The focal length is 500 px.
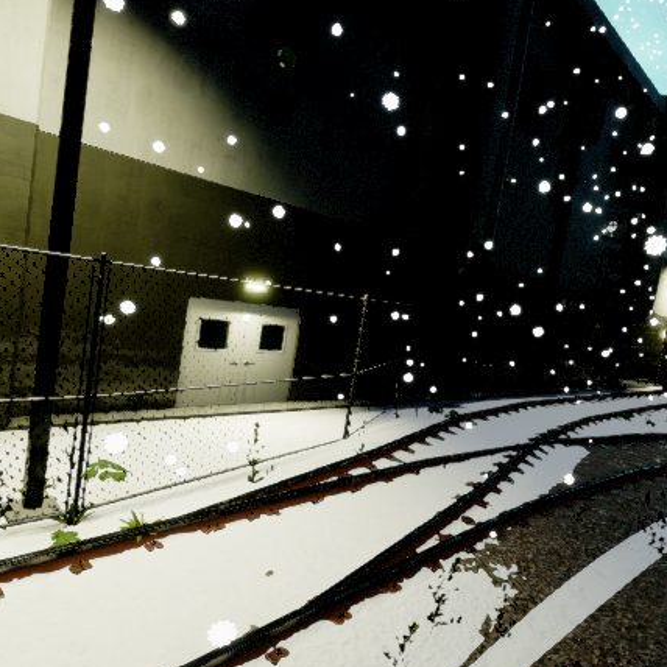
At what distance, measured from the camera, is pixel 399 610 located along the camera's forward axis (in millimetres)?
4827

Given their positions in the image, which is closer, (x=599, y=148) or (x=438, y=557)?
(x=438, y=557)

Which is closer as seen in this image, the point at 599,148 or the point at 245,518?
the point at 245,518

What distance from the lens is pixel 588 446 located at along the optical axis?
1233 cm

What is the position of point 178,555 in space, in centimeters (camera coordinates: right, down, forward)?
(-158, 233, 544)

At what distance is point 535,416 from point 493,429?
11.2ft

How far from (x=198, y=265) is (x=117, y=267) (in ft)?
5.30

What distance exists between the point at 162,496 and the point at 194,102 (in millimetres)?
7785

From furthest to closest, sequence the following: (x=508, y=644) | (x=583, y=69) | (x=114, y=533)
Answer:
(x=583, y=69), (x=114, y=533), (x=508, y=644)

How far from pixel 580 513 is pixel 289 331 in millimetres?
8177

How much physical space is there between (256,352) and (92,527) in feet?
22.9

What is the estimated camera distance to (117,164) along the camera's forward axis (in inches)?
394

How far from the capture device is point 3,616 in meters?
4.36

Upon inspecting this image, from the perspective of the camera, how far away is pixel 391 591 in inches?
200

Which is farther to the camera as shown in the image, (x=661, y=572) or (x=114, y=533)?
(x=661, y=572)

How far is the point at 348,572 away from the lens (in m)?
5.40

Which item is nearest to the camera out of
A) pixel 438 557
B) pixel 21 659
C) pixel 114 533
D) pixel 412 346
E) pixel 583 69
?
pixel 21 659

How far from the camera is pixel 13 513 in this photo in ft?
20.7

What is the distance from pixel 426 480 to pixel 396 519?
1770mm

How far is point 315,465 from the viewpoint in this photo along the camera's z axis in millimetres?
8618

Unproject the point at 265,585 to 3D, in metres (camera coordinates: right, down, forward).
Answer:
(-0.64, 2.51, 5.06)

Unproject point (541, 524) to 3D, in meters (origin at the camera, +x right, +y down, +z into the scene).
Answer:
(3.19, 2.91, 7.22)

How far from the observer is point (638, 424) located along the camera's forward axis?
56.3ft
